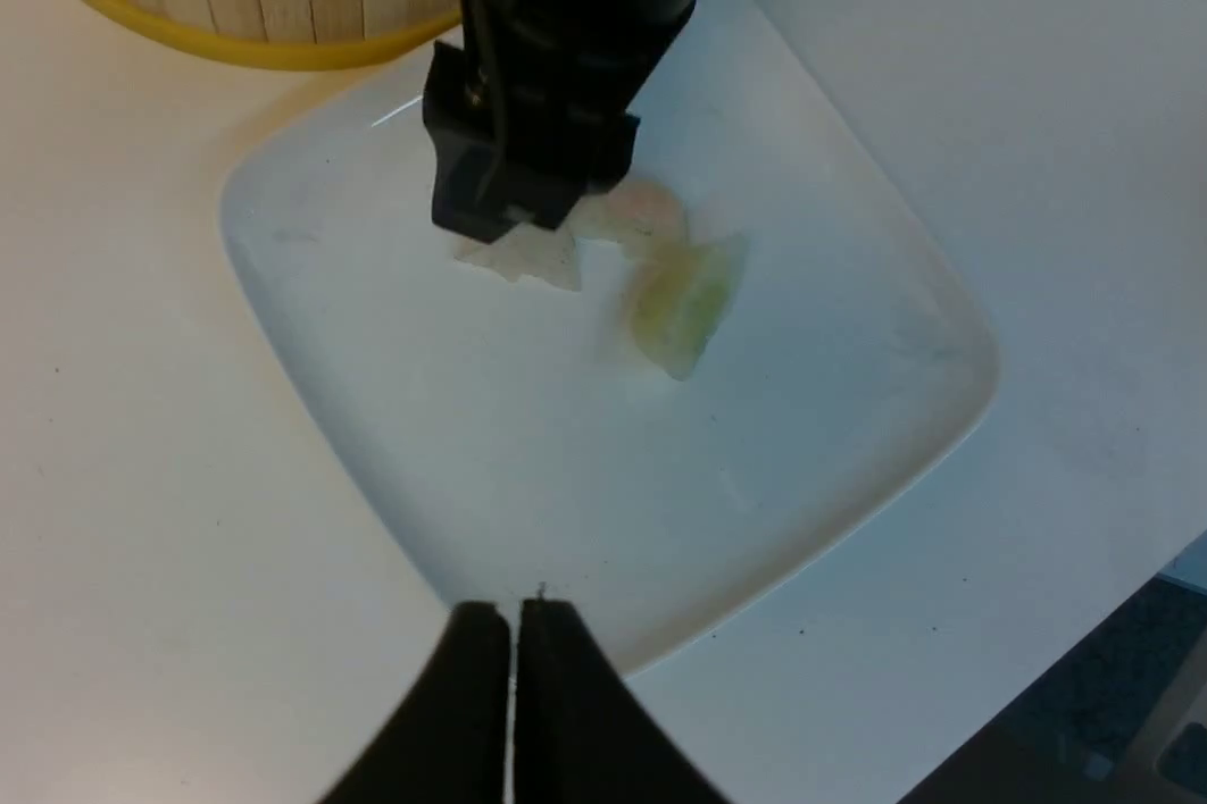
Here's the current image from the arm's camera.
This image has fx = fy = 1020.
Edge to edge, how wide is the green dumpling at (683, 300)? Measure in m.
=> 0.036 m
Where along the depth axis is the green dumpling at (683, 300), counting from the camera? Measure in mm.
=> 376 mm
